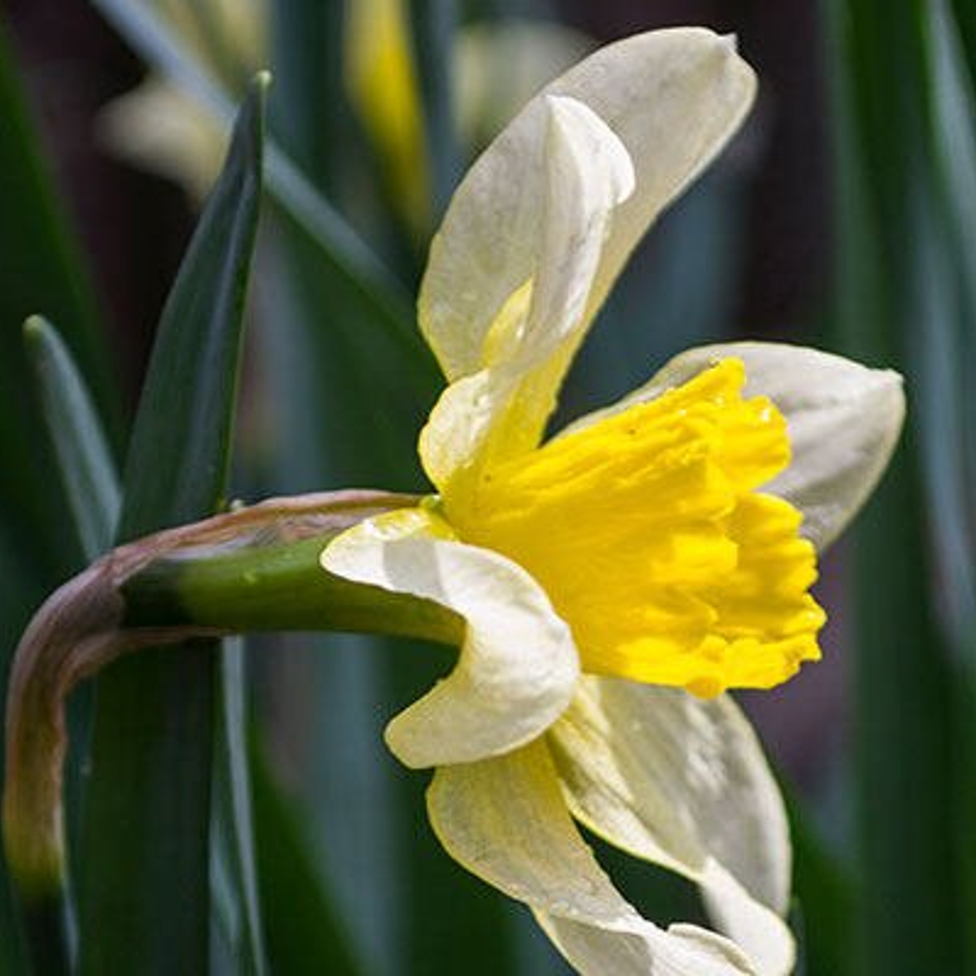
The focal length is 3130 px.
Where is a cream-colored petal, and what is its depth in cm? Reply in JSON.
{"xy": [533, 306], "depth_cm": 26.2}
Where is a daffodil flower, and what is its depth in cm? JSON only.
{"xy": [616, 535], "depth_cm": 27.5}
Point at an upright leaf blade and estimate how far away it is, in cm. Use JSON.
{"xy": [74, 437], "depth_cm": 30.3}
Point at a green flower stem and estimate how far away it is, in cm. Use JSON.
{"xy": [169, 613], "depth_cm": 26.3}
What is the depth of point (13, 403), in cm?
37.2
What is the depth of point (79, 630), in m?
0.264
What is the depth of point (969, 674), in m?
0.393
